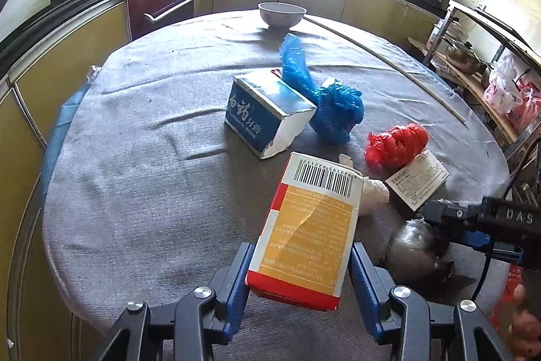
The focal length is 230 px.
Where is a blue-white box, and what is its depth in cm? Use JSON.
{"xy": [267, 114], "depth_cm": 21.1}
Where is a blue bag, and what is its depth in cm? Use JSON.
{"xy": [330, 102], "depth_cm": 22.5}
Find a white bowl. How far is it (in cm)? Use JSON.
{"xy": [281, 14], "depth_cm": 41.2}
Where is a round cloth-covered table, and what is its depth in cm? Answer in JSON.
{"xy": [148, 193], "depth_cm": 19.0}
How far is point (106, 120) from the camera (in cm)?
22.6
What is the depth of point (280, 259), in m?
0.101
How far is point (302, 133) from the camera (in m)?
0.270
